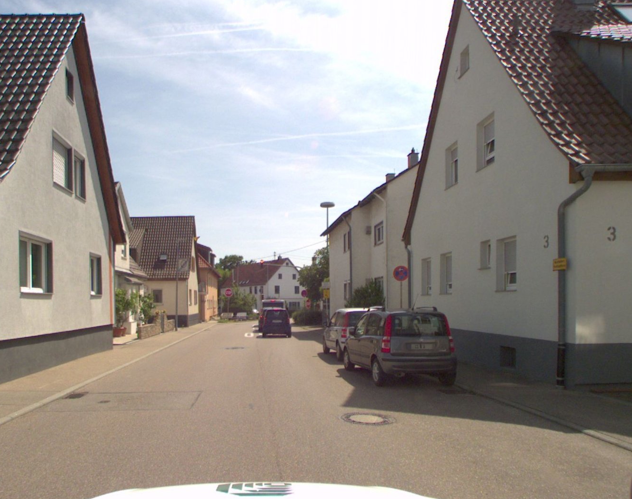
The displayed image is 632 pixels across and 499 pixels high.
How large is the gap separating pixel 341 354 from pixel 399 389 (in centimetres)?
470

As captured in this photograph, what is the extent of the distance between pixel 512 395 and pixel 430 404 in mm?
1674

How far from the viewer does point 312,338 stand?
23.5 meters

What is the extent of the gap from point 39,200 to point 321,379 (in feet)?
25.7

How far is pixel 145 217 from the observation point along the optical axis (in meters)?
40.0

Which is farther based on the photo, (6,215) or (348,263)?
(348,263)

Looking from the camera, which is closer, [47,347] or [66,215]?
[47,347]

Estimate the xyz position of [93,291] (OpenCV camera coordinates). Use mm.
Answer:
(-7493, 1369, 14524)

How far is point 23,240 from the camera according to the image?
9.85m

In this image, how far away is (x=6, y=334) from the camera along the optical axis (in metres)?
8.51

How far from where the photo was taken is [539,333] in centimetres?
956

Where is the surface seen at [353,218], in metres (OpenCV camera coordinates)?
(1.86, -1.57, 26.74)

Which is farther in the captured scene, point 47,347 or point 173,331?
point 173,331

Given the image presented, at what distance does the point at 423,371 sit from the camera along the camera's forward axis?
30.5 feet

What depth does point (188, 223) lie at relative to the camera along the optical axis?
40.1 m

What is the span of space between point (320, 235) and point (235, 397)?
26720 millimetres

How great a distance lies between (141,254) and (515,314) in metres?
32.8

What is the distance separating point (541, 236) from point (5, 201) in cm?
1069

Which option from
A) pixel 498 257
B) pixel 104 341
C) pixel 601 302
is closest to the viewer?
pixel 601 302

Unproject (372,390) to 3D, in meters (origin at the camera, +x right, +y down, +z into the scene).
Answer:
(0.98, 2.57, 8.45)

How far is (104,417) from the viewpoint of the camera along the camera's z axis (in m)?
6.00

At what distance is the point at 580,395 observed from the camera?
26.3 ft

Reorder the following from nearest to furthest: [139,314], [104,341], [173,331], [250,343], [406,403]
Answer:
[406,403], [104,341], [250,343], [139,314], [173,331]
